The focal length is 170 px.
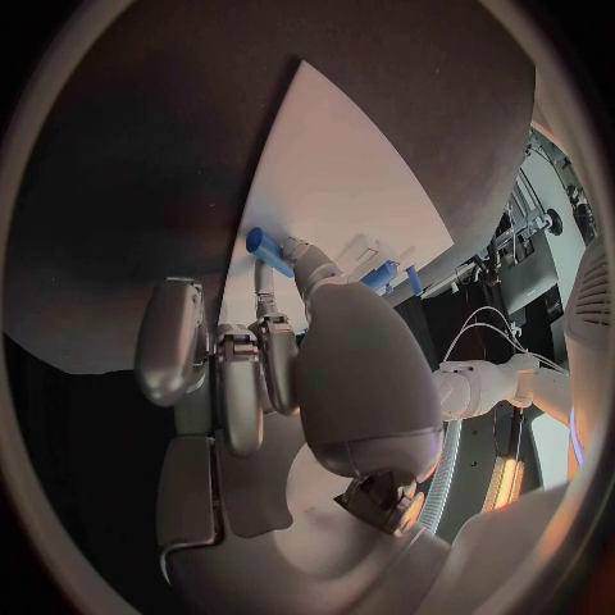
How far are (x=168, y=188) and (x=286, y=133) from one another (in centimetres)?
6.1

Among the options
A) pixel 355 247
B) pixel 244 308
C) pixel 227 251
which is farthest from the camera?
pixel 244 308

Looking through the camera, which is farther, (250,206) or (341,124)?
(250,206)

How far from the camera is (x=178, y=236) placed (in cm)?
8.7

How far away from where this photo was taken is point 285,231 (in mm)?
116

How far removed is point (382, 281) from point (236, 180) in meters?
0.17

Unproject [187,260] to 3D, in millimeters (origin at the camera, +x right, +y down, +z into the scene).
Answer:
(-83, -27, 106)

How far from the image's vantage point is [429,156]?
0.09m

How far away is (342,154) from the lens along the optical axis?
7.8cm

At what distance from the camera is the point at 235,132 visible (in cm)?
5.7

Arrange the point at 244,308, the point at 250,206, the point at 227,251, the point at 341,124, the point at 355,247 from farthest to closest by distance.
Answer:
the point at 244,308 → the point at 355,247 → the point at 227,251 → the point at 250,206 → the point at 341,124

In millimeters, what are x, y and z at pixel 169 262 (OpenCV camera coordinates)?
(-95, -25, 99)

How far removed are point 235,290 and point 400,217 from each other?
0.554ft

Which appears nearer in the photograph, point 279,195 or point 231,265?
point 279,195

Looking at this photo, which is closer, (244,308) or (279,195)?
(279,195)

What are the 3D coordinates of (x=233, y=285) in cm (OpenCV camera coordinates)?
(-6.2, -1.6, 14.8)

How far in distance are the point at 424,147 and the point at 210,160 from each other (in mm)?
133

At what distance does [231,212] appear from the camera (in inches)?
3.58

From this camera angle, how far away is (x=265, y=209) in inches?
3.73

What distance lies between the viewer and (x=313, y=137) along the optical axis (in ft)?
0.22

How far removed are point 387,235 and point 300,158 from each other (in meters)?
0.13

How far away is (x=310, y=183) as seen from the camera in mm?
90

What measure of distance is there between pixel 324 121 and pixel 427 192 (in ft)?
0.40
